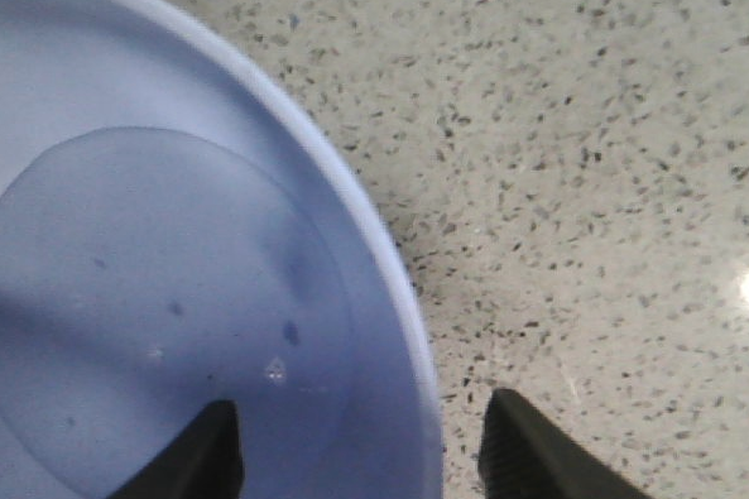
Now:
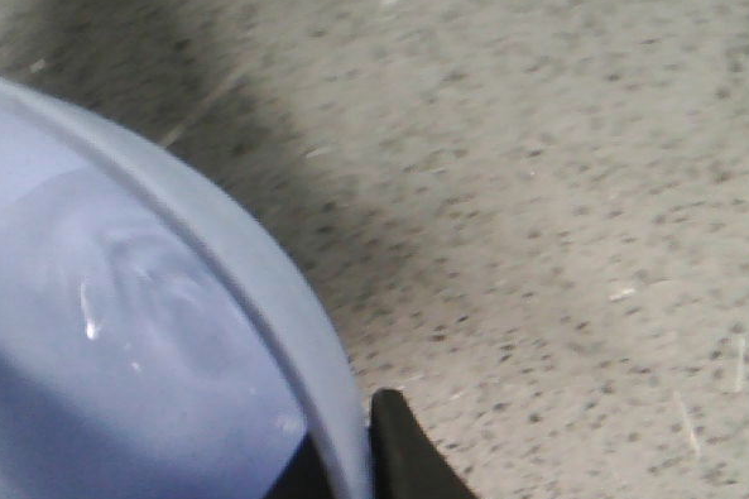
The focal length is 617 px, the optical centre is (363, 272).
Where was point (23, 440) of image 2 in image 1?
out of view
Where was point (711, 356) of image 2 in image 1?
[464, 382]
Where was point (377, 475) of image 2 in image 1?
on the gripper
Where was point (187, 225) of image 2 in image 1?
moved
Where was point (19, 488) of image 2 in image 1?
out of view
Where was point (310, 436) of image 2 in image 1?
on the gripper
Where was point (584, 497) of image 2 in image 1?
out of view
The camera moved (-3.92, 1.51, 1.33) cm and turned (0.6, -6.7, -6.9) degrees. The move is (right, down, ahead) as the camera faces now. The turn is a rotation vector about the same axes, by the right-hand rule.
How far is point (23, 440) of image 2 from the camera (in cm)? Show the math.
Same point in image 1: out of view, so can't triangulate
Estimated depth ≈ 15.3 cm
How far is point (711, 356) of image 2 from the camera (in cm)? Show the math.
Same point in image 1: (464, 382)
Lens distortion: small
With the camera's turn undone = (464, 382) rotated by (-0.6, 6.7, 6.9) degrees = (525, 408)
Disparity in x = 525 − 711 = -186 px
Pixels from centre = 525 − 363 = 162 px
Depth = (focal length × move right − pixels from centre × move ahead) ÷ disparity = (617 × (-3.92) − 162 × 1.33) ÷ (-186) = (-2418.64 − 215.46) ÷ (-186) = -2634.1 ÷ (-186) = 14.2 cm
